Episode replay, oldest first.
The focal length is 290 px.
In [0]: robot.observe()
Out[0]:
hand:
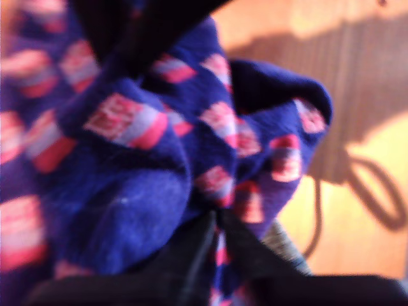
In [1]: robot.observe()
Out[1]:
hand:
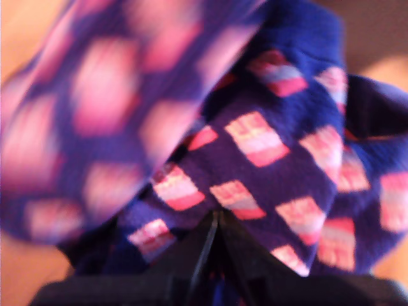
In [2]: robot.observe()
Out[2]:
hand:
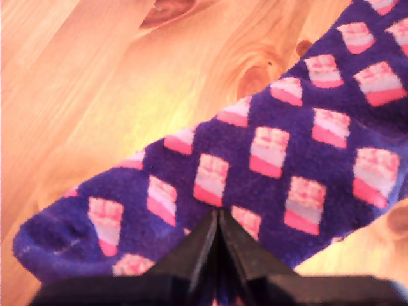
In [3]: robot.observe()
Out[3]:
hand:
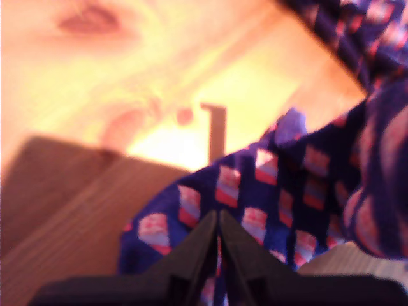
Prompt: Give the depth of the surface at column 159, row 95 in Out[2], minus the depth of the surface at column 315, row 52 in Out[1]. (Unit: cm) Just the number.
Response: 4.0

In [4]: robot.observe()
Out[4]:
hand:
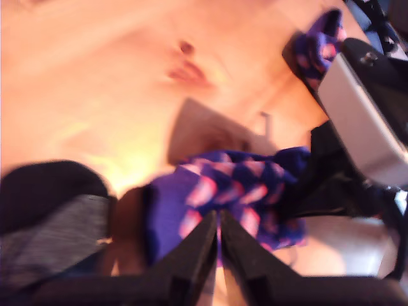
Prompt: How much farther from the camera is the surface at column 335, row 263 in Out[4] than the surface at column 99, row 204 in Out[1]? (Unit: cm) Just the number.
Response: 19.0

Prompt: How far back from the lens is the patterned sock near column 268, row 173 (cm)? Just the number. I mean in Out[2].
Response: 12.5

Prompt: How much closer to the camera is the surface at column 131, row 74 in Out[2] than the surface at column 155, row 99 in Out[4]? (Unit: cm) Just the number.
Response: 7.6

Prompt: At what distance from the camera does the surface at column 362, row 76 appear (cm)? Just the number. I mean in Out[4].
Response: 13.5

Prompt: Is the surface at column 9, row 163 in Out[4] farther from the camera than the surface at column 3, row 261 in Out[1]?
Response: Yes.

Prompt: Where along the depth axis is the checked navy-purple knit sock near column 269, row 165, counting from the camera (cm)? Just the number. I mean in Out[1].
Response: 11.8

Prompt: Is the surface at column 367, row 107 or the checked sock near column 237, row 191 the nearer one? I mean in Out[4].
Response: surface at column 367, row 107

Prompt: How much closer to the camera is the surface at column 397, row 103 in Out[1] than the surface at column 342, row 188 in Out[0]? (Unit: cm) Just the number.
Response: 3.8

